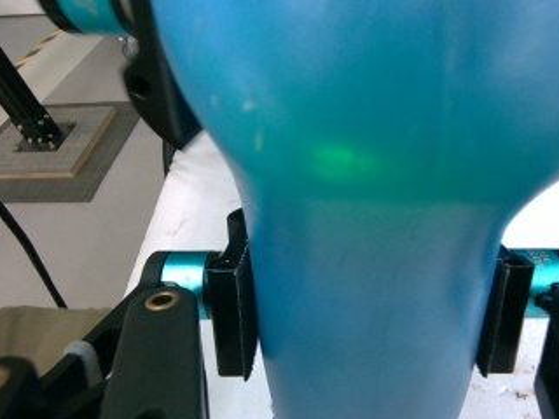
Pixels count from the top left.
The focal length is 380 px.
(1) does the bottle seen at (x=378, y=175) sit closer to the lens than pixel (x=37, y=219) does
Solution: yes
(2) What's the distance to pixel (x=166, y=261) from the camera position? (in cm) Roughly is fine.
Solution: The depth is 8 cm.
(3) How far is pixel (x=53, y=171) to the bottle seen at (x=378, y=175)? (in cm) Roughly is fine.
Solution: Estimated: 167 cm.
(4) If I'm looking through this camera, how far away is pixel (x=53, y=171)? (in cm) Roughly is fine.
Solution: Looks like 148 cm.
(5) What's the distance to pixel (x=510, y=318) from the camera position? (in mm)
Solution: Approximately 74 mm.
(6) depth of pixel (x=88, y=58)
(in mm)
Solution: Maybe 2216 mm.
